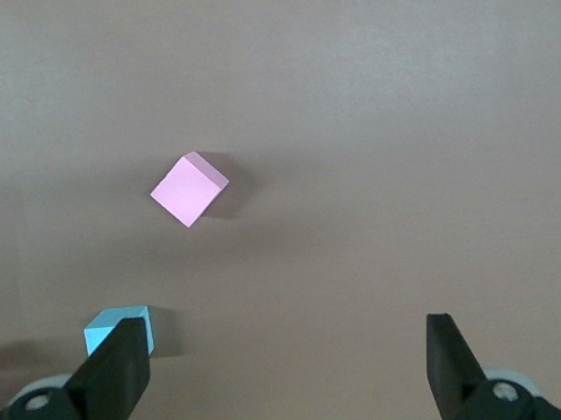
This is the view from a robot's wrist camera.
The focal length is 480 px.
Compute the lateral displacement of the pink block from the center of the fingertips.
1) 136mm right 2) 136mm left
2)
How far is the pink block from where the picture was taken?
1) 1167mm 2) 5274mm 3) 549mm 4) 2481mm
3)
